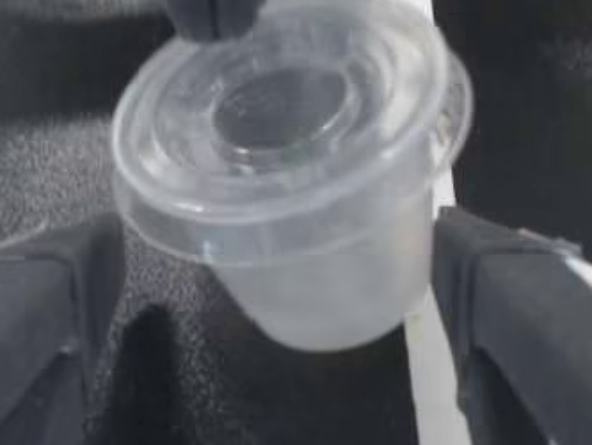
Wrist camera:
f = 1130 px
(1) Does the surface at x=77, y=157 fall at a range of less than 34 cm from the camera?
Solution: yes
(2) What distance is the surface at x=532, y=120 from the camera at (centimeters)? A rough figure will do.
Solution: 17 cm
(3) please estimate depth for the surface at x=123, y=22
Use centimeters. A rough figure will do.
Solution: 19 cm
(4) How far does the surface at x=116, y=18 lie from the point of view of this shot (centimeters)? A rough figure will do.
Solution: 19 cm
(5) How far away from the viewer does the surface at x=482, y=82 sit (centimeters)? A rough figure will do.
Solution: 18 cm
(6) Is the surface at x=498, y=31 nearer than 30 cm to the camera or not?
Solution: yes
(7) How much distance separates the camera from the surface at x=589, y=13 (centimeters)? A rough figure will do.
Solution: 18 cm
